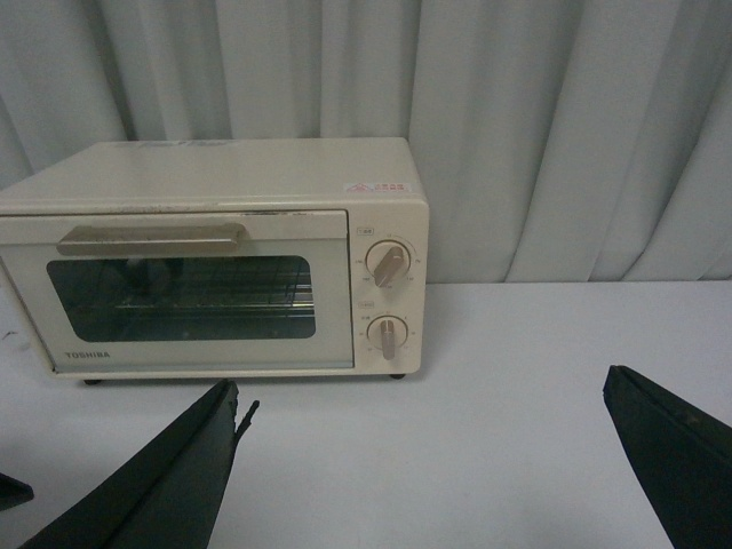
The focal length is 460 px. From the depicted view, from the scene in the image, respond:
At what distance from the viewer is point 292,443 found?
0.390 metres

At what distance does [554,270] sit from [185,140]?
486 millimetres

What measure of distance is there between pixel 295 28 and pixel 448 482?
446 millimetres

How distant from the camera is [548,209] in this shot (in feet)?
1.796

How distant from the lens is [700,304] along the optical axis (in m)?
0.568

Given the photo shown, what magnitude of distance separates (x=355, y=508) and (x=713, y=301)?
526 mm

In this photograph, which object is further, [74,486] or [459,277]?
[459,277]

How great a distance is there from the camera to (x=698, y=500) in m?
0.075

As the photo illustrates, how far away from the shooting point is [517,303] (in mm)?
574

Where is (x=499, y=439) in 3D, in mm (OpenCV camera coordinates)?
(115, 138, 392)

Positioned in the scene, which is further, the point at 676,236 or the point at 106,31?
the point at 676,236

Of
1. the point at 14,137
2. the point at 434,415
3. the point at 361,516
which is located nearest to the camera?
the point at 361,516

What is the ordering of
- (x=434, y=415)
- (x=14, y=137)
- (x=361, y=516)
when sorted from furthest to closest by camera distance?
(x=14, y=137) > (x=434, y=415) > (x=361, y=516)

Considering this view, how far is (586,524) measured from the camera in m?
0.327

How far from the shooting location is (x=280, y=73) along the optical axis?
1.562 ft

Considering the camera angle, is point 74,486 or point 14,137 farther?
point 14,137

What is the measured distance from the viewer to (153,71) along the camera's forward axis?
469mm

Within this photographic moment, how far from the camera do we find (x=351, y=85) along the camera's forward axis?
488mm

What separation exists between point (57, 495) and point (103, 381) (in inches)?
4.99

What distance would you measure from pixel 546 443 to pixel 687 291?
36.0cm

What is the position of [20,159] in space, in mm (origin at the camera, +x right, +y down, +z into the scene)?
(-402, -140, 523)

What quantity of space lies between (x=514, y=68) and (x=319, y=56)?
0.672 ft

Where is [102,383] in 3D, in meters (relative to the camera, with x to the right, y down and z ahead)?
(-0.262, 0.103, 0.448)
